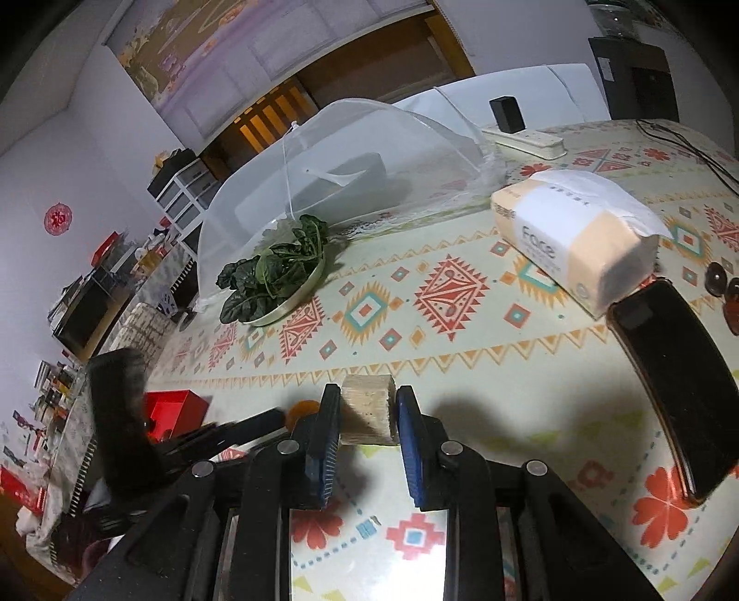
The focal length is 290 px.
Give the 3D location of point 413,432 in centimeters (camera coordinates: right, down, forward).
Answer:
(1.6, 3.7, 8.6)

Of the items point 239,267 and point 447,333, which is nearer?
point 447,333

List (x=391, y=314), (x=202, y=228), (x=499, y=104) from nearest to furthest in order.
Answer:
(x=391, y=314) → (x=499, y=104) → (x=202, y=228)

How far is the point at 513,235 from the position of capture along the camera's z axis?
0.721ft

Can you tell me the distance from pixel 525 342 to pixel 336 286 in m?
0.240

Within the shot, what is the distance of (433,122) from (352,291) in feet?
0.816

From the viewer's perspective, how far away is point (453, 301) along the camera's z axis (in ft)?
0.807

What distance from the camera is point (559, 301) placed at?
7.33 inches

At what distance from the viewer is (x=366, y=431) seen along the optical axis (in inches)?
4.32

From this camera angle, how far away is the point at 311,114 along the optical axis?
1184mm

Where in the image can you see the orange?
(303, 410)

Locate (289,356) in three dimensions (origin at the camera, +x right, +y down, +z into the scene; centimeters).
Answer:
(-8.6, 4.2, 31.5)

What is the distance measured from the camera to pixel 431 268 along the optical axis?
0.290 metres

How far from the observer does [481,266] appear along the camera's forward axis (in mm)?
255

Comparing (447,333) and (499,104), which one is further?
(499,104)

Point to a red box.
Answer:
(173, 409)

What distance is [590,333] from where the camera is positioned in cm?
15.6

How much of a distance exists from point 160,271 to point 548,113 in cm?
194.3

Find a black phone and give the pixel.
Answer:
(678, 384)

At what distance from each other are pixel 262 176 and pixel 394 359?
1.558ft
